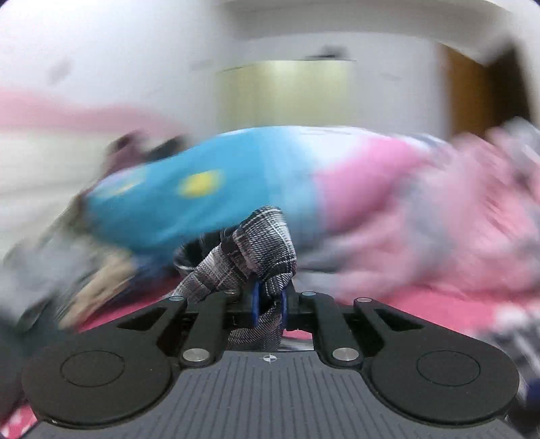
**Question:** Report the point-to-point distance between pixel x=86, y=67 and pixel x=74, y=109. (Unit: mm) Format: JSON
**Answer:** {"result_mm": 233}

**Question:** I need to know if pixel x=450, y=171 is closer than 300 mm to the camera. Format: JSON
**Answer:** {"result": false}

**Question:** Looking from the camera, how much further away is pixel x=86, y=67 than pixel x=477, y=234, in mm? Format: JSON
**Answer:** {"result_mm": 260}

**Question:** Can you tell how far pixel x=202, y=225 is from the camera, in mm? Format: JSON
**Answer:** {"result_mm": 415}

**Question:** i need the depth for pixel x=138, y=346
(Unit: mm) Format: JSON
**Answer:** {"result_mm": 58}

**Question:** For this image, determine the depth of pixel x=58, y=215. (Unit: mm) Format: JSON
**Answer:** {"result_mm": 587}

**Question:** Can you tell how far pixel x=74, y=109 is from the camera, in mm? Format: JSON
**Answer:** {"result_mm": 648}

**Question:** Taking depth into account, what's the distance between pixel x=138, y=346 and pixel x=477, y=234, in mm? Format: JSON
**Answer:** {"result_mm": 618}

